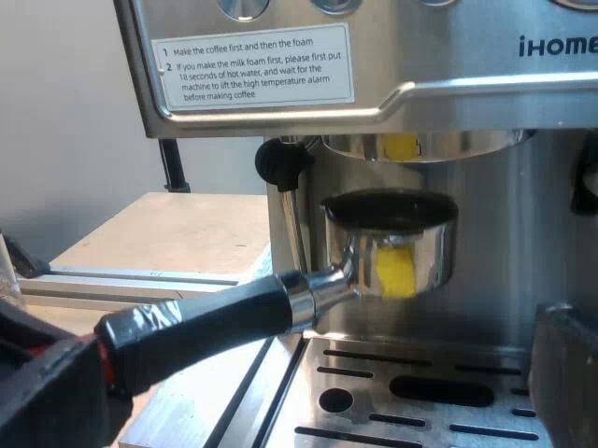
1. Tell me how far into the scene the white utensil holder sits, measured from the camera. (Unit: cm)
no white utensil holder visible
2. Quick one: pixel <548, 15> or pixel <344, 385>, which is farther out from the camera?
pixel <344, 385>
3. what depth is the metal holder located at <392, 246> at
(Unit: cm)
24.4 cm
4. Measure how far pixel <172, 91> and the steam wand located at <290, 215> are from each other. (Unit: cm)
14.0 cm
